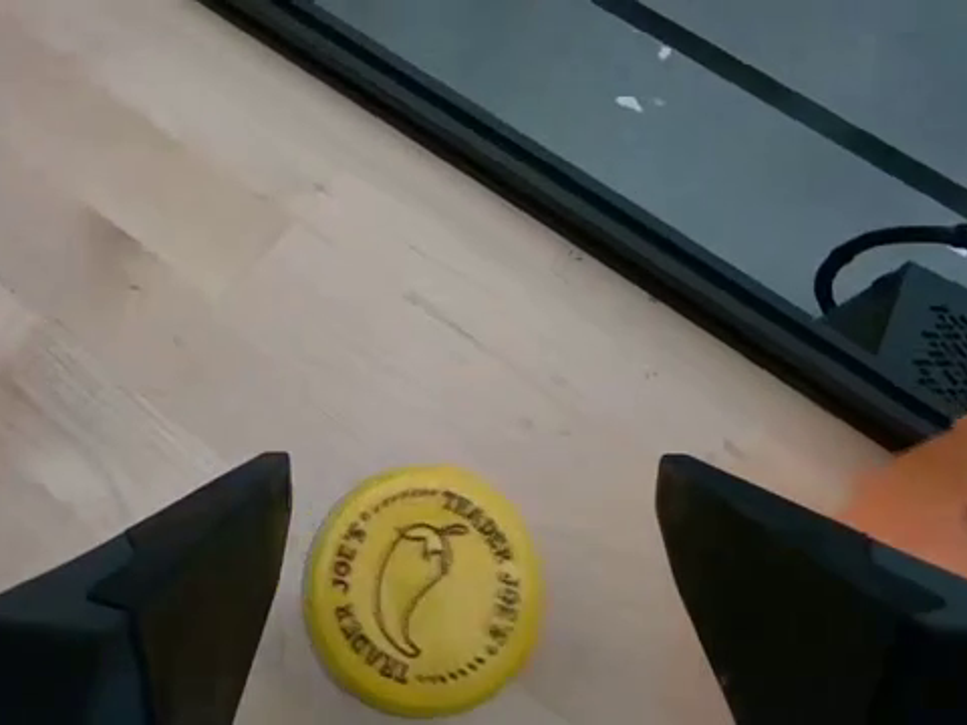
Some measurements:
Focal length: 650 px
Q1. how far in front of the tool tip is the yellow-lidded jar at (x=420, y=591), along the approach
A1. 0.9cm

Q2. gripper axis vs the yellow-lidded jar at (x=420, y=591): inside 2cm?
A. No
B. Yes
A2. A.

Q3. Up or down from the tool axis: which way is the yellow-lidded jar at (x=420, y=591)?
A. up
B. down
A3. B.

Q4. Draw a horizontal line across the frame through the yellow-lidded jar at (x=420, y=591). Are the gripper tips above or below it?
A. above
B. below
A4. A.

